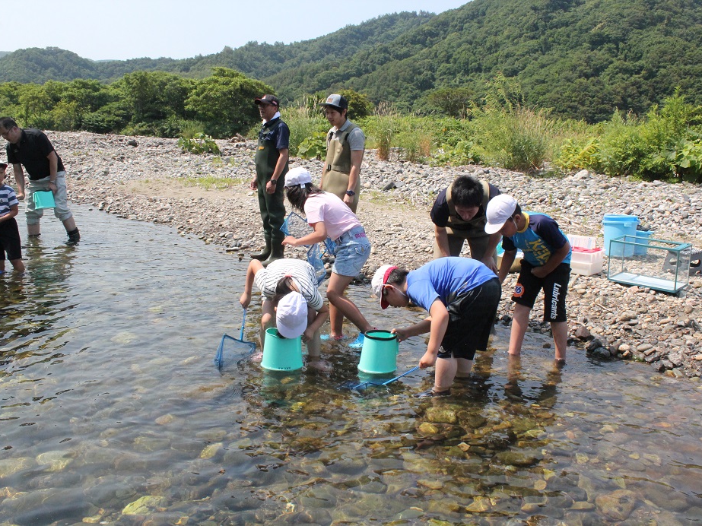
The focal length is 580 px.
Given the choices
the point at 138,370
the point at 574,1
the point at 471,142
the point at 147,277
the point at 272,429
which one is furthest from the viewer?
the point at 574,1

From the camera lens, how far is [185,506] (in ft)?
10.4

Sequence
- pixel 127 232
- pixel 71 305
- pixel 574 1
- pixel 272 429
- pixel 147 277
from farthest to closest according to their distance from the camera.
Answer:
pixel 574 1 → pixel 127 232 → pixel 147 277 → pixel 71 305 → pixel 272 429

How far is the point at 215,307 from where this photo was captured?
6.51m

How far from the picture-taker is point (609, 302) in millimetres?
6012

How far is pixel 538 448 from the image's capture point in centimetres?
381

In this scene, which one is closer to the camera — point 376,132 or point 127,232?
point 127,232

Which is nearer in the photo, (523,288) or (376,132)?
(523,288)

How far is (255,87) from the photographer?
126ft

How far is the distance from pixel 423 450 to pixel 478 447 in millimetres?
370

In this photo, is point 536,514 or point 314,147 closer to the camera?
point 536,514

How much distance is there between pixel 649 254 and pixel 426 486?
5.36m

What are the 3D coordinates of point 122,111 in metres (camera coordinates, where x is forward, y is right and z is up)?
(38.03, -14.89, 9.87)

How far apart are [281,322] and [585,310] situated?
3413 millimetres

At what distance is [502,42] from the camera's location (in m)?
73.4

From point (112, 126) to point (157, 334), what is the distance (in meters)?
34.4

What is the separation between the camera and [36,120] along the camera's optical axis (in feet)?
124

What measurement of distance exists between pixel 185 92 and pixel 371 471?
4041 centimetres

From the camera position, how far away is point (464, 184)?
4.48 meters

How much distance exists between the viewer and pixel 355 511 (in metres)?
3.17

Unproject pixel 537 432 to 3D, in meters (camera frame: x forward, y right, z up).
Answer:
(4.01, 1.29, -1.17)

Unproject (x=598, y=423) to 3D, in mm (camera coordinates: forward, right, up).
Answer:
(4123, 1770, -1148)

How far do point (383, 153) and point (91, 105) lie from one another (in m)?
34.3
